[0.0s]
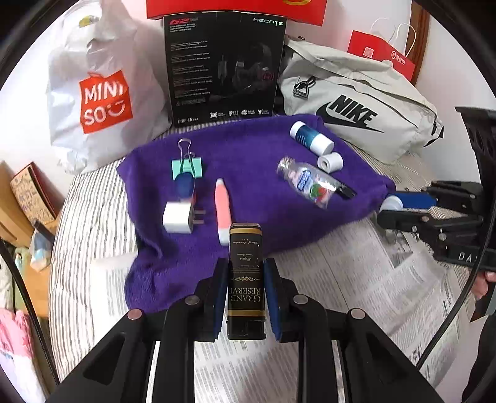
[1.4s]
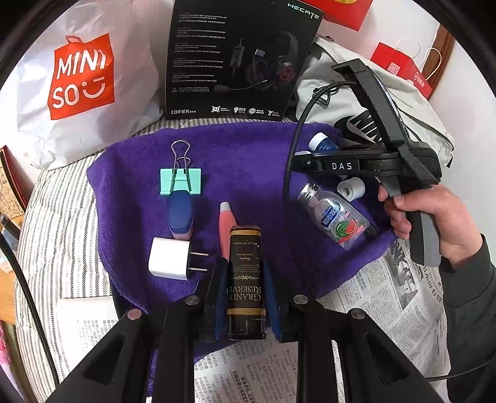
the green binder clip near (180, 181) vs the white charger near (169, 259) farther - The green binder clip.
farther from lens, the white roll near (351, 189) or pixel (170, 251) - The white roll near (351, 189).
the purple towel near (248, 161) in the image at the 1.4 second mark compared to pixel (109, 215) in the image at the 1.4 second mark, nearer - Pixel (109, 215) in the image at the 1.4 second mark.
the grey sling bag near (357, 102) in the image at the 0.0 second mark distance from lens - 27.2 centimeters.
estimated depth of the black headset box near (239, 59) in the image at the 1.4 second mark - 20.2 centimeters.
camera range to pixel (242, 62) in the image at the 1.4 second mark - 20.8 centimeters.
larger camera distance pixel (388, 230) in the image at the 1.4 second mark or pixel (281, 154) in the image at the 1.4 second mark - Pixel (281, 154) in the image at the 1.4 second mark.
